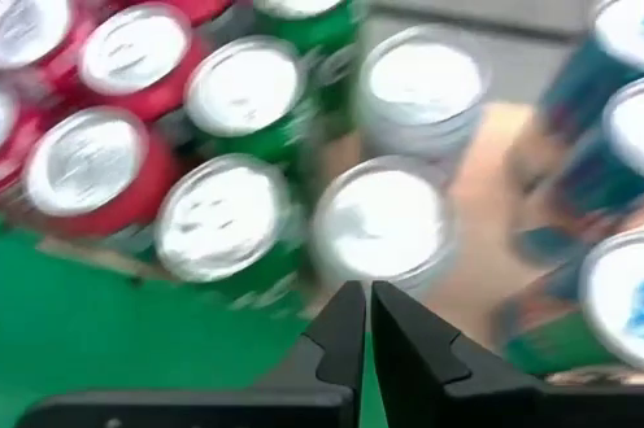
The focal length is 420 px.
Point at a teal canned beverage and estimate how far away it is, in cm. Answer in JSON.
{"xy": [638, 305], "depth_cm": 15.0}
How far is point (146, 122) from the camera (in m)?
0.22
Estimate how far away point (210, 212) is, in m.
0.18
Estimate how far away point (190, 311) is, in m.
0.44
